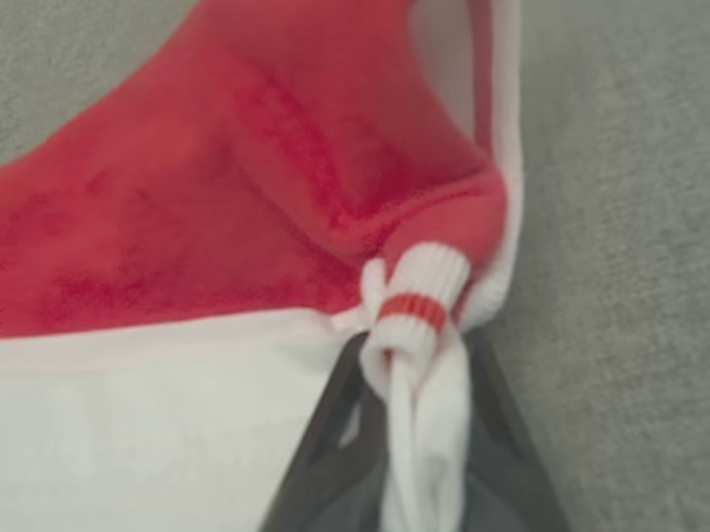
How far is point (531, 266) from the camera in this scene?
10.1 centimetres

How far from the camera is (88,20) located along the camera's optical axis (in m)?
0.195

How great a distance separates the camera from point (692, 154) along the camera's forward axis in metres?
0.100

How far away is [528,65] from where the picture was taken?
122 millimetres

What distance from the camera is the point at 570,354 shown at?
93 millimetres

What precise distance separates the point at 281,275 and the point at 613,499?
0.189 feet

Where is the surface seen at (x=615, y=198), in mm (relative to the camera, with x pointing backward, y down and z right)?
(-101, -10, 36)

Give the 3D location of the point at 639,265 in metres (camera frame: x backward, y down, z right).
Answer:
(-0.095, 0.000, 0.037)

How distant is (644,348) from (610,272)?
1.2 centimetres

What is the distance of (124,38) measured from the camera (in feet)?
0.595

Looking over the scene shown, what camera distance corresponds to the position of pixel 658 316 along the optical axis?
0.296 ft

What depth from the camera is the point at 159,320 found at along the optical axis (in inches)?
4.75

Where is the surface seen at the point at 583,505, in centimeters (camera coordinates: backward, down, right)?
(-8.3, 2.8, 2.6)

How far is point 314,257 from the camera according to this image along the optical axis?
0.114m
